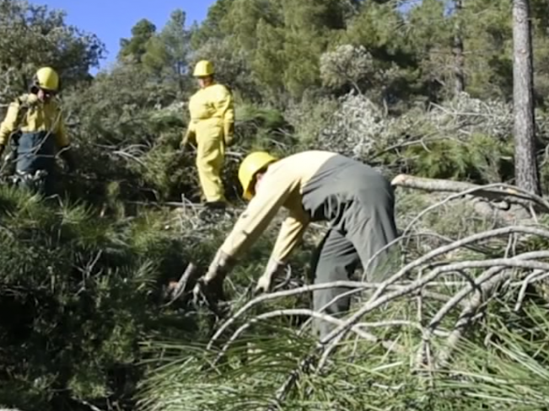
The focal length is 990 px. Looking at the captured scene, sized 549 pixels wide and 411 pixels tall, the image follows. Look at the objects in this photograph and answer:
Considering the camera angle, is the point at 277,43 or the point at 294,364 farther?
the point at 277,43

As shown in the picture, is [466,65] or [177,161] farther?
[466,65]

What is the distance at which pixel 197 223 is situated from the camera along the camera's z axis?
305 inches

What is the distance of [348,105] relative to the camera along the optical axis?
33.2ft

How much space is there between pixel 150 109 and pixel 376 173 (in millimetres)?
5481

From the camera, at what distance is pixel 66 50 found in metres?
13.7

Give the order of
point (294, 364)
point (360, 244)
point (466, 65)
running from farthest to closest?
point (466, 65) > point (360, 244) > point (294, 364)

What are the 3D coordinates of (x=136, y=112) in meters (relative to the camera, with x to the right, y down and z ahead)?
(-1.29, -0.87, 9.19)

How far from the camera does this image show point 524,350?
137 cm

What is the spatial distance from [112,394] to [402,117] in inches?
226

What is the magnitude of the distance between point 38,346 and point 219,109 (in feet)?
10.6

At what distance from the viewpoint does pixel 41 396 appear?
5116mm

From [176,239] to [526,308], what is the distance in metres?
5.63

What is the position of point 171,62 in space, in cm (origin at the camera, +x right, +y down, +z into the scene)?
(-349, -485, 3347)

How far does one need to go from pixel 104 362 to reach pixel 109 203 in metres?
2.69

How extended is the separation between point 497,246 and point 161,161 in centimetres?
654

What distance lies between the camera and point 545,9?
22.1m

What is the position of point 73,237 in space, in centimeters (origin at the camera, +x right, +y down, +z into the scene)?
(-125, 20, 614)

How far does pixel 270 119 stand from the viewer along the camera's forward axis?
9.52 meters

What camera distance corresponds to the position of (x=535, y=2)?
2053 cm

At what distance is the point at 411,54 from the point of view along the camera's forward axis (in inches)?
970

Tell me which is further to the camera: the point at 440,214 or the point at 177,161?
the point at 177,161

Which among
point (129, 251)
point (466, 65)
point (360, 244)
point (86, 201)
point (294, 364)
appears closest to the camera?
point (294, 364)
